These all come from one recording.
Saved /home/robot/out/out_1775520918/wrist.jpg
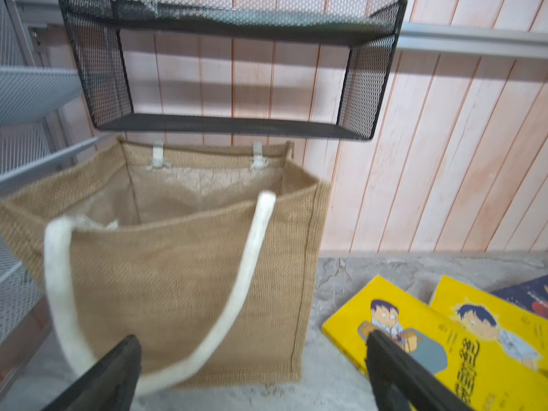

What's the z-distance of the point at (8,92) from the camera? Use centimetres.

18.9

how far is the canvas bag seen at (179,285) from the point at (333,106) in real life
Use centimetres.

35.7

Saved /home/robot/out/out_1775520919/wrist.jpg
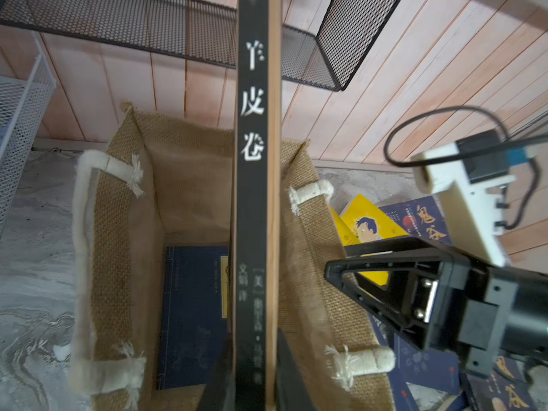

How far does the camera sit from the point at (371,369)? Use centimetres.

17.0

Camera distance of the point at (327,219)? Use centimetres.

20.7

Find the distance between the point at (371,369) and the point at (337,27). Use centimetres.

33.8

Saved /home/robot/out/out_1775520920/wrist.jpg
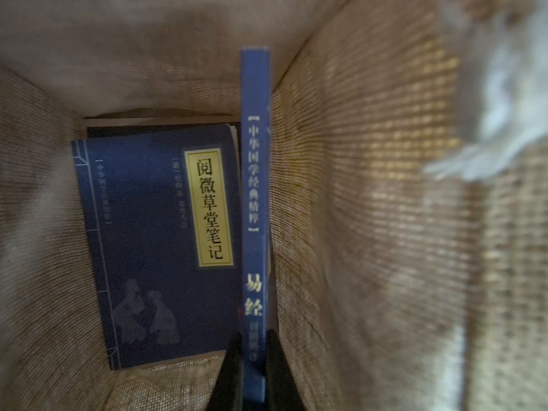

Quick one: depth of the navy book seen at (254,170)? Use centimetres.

6.5

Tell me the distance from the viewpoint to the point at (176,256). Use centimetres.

18.4

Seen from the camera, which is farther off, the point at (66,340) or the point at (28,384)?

point at (66,340)

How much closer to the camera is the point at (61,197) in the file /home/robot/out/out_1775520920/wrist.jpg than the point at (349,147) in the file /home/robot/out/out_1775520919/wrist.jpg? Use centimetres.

45.5

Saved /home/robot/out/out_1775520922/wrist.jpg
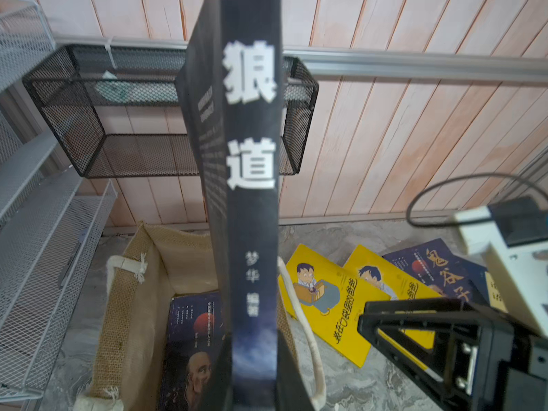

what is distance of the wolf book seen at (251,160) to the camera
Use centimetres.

5.0

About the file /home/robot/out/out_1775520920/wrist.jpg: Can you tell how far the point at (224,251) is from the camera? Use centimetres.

19.1

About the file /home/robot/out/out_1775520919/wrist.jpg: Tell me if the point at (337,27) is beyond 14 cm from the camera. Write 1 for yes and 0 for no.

1

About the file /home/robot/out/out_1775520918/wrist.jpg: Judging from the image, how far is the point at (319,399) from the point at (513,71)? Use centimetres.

58.1

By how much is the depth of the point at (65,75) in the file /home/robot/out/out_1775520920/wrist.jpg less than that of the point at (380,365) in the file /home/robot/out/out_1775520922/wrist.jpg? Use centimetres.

32.2

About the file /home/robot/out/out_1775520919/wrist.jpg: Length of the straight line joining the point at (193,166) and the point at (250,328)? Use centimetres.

19.7

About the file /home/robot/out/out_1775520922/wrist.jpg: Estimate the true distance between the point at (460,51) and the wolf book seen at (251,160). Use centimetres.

58.3

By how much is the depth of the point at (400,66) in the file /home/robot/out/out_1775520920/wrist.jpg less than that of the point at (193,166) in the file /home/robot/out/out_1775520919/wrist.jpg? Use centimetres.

17.1

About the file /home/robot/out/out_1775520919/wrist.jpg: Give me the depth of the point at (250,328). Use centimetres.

6.3

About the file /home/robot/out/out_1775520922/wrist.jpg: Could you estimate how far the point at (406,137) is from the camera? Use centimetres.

56.0

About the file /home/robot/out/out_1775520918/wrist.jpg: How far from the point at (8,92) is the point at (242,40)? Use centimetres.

28.4

